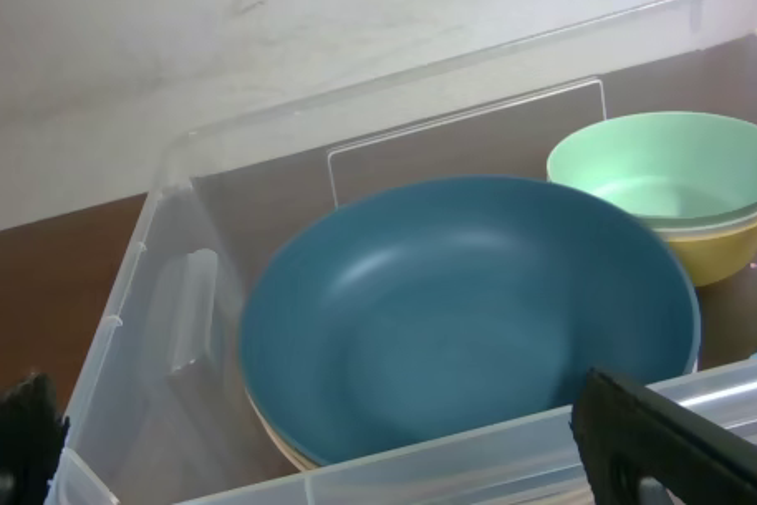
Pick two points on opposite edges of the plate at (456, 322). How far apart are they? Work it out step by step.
Actual span ≈ 20.2 cm
Opposite edges: (241, 356), (668, 250)
Span in the image = sqrt((668 - 241)^2 + (356 - 250)^2) = 440 px
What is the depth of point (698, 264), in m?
0.279
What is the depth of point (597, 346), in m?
0.254
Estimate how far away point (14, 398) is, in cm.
8.2
